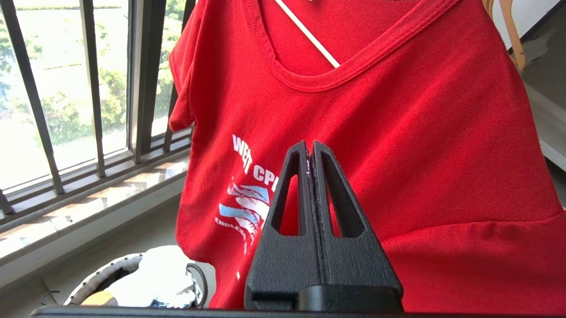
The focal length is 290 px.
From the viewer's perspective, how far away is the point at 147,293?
2.841 feet

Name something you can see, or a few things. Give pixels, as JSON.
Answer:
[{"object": "basket", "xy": [100, 277]}]

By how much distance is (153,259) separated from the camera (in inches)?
36.55

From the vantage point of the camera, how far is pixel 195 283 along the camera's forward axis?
90.5 cm

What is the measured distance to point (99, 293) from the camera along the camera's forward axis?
855 mm

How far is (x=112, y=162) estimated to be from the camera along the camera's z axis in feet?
3.74
